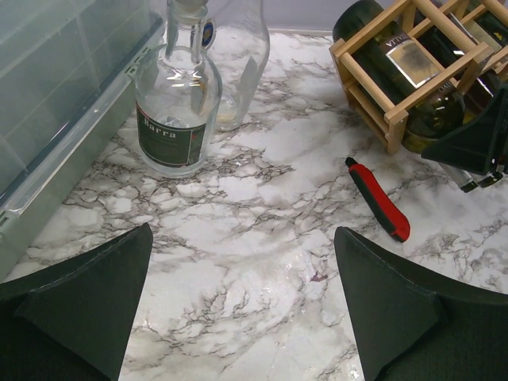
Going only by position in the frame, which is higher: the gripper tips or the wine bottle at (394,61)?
The wine bottle at (394,61) is higher in the frame.
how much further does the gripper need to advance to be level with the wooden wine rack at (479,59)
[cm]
24.6 cm forward.
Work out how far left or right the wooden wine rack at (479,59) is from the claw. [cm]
Looks like 24.9 cm to the right.
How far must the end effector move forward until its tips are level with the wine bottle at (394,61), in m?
Looks like 0.300 m.
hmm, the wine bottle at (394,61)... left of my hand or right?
It's right for the wine bottle at (394,61).
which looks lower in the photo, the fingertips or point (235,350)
Point (235,350) is lower in the photo.
